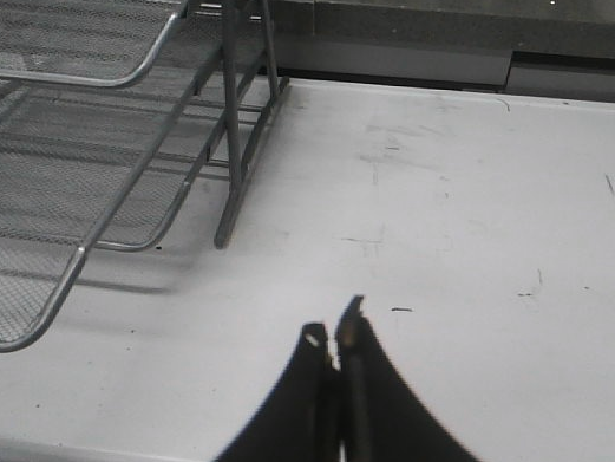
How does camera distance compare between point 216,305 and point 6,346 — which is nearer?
point 6,346

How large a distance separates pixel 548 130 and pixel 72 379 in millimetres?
507

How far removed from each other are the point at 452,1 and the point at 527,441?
465 mm

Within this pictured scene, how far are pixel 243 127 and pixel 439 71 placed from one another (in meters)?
0.24

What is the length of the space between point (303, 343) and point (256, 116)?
20.75 inches

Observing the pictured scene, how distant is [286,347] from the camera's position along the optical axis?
0.41 metres

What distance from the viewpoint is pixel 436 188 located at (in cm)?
53.9

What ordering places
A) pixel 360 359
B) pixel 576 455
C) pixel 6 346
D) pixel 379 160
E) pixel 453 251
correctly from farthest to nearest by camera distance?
pixel 379 160
pixel 453 251
pixel 576 455
pixel 6 346
pixel 360 359

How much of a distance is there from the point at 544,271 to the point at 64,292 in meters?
0.35

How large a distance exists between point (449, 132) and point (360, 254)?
0.693 feet

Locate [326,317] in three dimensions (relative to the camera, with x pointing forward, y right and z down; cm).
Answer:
(42.5, 1.4, 6.2)

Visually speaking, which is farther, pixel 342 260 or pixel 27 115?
pixel 27 115

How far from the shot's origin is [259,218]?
0.51m

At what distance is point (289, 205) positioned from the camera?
0.52 metres

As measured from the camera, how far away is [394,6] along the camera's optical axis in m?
0.61

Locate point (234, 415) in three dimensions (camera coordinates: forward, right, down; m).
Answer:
(0.368, -0.045, 0.113)

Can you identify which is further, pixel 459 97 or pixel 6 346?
pixel 459 97

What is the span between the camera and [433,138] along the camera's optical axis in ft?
1.96

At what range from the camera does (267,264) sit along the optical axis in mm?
465

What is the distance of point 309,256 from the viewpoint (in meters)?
0.47

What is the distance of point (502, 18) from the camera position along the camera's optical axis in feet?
1.97

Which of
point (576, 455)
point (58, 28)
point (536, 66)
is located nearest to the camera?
point (576, 455)

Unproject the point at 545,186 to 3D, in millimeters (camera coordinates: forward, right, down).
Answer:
(540, 224, -42)
